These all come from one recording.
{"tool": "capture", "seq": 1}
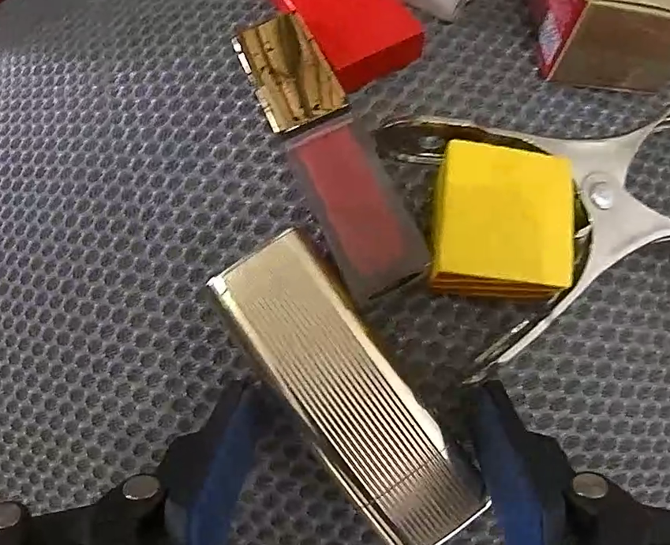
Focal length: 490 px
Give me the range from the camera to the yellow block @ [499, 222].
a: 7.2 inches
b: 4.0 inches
b: 4.0 inches
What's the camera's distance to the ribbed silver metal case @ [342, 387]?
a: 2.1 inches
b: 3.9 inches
b: 3.9 inches
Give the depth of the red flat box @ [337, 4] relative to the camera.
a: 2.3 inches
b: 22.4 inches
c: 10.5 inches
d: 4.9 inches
d: 4.9 inches
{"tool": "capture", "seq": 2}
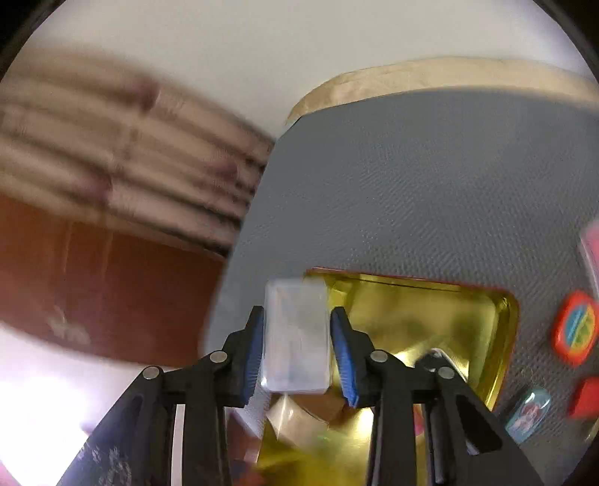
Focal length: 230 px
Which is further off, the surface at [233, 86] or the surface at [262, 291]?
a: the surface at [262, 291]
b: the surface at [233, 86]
b: the surface at [233, 86]
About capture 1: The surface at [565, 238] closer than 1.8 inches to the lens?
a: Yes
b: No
b: No
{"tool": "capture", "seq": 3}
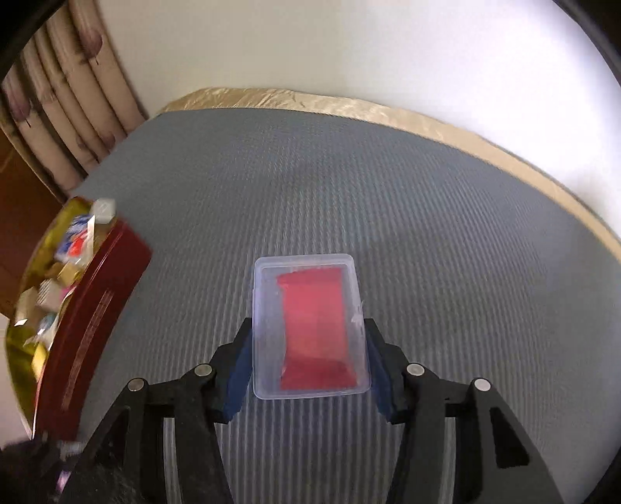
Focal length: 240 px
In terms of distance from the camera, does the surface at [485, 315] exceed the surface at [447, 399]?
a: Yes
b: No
a: Yes
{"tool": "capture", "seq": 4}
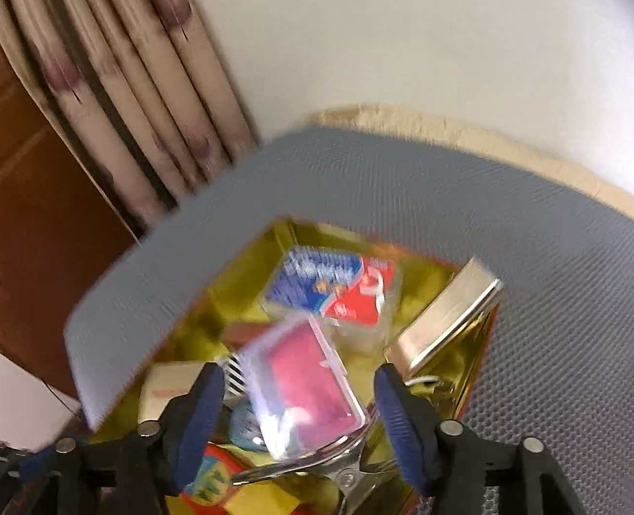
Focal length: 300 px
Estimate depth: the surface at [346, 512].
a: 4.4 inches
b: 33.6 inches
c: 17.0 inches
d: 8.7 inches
a: 4.4 inches
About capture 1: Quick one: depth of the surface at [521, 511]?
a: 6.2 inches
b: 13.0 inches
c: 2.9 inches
c: 2.9 inches
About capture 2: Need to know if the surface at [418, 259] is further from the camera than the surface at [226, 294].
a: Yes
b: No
b: No
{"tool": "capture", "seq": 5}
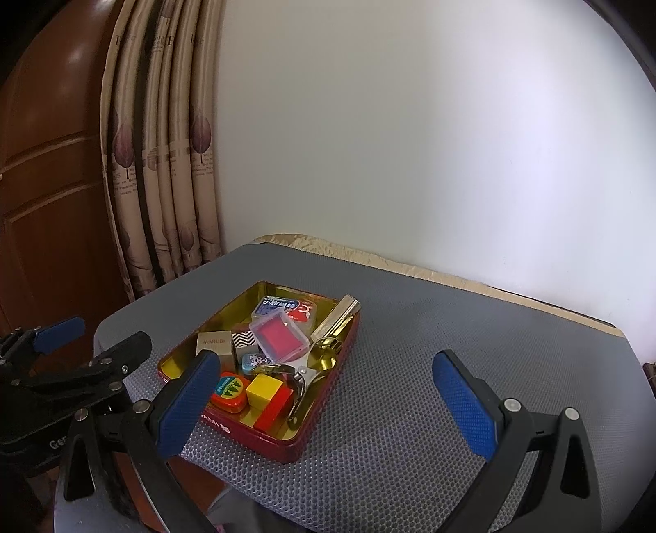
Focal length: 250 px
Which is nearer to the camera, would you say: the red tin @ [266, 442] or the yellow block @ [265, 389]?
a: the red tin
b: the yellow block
a: the red tin
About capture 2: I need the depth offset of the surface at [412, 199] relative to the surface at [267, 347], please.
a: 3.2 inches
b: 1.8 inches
a: 3.2 inches
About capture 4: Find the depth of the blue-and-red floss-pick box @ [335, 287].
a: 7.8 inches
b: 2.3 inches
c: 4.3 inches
a: 7.8 inches
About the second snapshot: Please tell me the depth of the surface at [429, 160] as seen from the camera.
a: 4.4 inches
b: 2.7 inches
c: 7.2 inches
c: 7.2 inches
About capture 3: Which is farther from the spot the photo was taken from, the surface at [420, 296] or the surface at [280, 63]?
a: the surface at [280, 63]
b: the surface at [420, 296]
a: the surface at [280, 63]
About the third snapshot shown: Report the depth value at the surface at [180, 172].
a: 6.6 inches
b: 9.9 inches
b: 9.9 inches
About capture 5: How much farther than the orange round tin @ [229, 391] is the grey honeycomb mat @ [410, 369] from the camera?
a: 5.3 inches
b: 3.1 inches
b: 3.1 inches
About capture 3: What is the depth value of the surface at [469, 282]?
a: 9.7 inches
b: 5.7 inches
b: 5.7 inches
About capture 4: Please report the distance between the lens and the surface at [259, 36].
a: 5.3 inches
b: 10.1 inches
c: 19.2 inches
c: 19.2 inches
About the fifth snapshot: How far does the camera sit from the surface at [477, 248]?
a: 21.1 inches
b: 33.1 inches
a: 21.1 inches
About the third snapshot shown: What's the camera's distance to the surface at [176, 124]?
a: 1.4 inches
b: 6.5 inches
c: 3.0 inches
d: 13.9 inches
d: 13.9 inches
